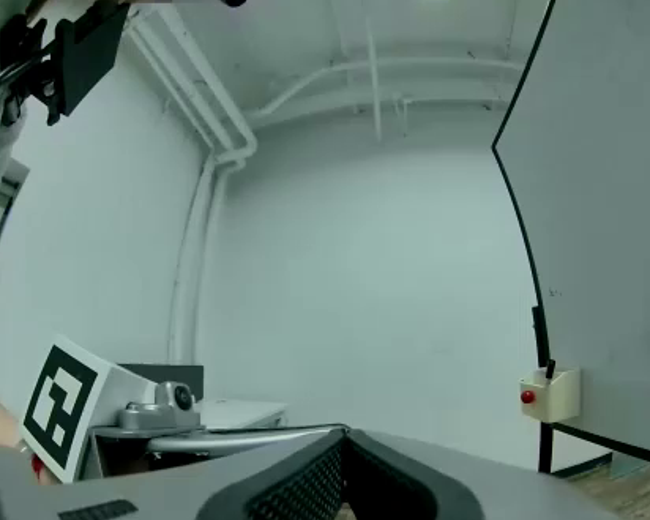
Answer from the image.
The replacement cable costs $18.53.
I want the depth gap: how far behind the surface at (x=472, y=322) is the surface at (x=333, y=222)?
around 0.57 meters
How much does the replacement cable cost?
The replacement cable costs $18.53.
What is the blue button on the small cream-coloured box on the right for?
The button on that box is red, not blue, and its purpose isn't shown.
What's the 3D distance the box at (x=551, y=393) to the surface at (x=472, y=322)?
around 1.33 meters
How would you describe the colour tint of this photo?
Pale, with a cool greenish tint
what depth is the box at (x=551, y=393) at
around 0.35 meters
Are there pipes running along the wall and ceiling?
Yes, white pipes run along the wall and ceiling.
